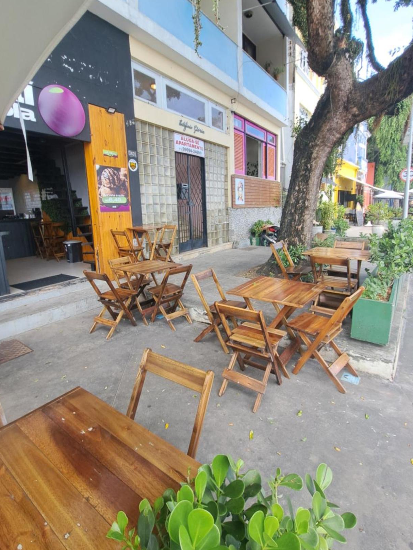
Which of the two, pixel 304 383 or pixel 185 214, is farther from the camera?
pixel 185 214

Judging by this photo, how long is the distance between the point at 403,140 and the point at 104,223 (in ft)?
33.9

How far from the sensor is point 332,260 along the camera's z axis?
4078mm

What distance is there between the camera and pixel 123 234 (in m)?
5.54

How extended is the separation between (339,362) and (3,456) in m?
2.58

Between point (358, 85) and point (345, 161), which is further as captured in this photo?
point (345, 161)

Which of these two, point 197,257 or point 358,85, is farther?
point 197,257

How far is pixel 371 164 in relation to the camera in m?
25.9

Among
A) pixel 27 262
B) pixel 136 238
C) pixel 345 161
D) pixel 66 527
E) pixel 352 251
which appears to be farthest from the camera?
pixel 345 161

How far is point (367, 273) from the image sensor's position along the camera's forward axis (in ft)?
12.5

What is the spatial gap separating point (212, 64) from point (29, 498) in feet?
28.7

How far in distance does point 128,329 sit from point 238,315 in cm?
203

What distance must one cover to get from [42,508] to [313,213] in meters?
5.99

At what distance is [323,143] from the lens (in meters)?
5.31

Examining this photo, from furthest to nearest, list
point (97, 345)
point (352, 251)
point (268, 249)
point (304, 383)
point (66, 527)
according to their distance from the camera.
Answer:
1. point (268, 249)
2. point (352, 251)
3. point (97, 345)
4. point (304, 383)
5. point (66, 527)

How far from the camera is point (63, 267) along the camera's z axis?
21.1ft

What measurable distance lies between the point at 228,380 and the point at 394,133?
69.2 ft

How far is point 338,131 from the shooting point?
519 centimetres

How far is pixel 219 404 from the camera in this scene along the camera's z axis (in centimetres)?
246

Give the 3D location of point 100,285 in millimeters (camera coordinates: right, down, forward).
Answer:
(-1941, 168, 5201)

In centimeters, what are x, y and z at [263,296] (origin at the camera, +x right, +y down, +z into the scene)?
(57, 20, 292)

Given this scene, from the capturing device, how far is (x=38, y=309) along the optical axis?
4130 millimetres

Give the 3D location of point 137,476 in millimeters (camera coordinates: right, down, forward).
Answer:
(-254, 731, 1103)
